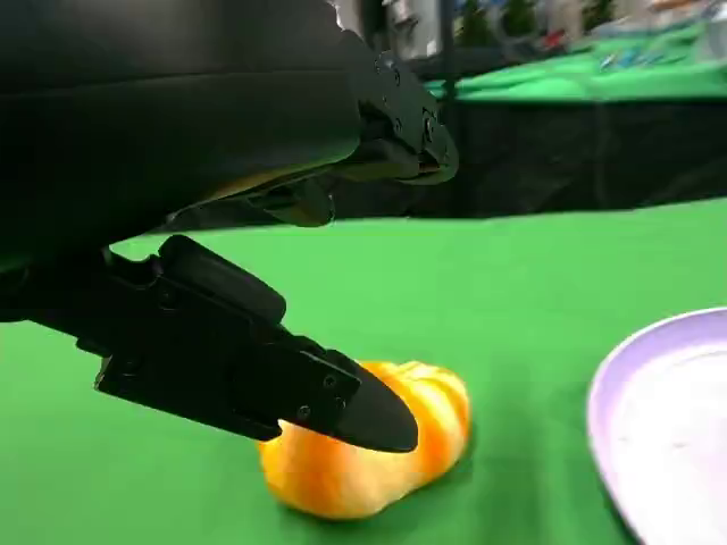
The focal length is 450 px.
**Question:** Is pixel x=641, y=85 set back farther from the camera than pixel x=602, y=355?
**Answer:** Yes

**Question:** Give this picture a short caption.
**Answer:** A robot gripper hovers by a striped orange-and-white item on a green table.

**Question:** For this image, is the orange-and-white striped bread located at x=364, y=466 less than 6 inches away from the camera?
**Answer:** No

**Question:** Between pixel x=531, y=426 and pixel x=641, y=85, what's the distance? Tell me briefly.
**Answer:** Around 26.7 inches, point to point.

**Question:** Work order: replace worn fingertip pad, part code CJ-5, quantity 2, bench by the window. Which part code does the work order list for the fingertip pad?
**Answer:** The part code listed is CJ-5.

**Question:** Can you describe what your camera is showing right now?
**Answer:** Dark gripper fingers reach over a green surface toward a rounded orange-and-white striped object, with part of a pale dish with a lilac rim on the right and a blurry, cluttered background.

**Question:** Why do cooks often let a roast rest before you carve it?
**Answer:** Resting helps the meat hold on to its juices when it is cut.

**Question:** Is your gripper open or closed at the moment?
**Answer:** My gripper is open.

